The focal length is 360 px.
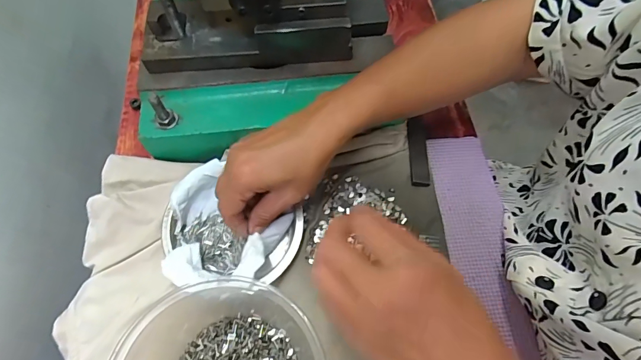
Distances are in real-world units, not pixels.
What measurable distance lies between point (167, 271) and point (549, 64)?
1.171ft

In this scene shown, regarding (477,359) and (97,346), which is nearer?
(477,359)

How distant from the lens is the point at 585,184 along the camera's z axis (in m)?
0.26

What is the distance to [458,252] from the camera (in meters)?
0.34

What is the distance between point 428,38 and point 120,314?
35.7cm

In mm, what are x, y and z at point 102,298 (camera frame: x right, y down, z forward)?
(-196, 107, 327)

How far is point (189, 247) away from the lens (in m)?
0.32

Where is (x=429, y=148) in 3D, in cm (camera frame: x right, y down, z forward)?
(11.6, -3.3, 38.9)

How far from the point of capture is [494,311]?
0.32 metres

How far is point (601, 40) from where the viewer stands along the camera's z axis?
25.0 cm

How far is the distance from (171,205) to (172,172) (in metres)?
0.04

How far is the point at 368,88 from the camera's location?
288 mm

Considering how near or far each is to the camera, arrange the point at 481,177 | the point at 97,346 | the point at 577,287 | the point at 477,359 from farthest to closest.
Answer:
the point at 481,177, the point at 97,346, the point at 577,287, the point at 477,359

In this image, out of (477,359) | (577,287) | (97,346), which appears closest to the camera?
(477,359)

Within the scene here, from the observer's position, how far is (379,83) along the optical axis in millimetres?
286

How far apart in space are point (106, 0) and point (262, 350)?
2.118 feet

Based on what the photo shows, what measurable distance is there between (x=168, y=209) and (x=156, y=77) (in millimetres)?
127

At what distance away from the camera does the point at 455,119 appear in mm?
410

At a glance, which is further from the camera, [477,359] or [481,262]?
[481,262]

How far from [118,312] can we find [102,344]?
0.03 metres

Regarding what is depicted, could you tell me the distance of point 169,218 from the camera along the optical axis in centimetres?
32.8

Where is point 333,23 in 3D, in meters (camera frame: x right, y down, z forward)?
(0.011, -0.139, 0.323)
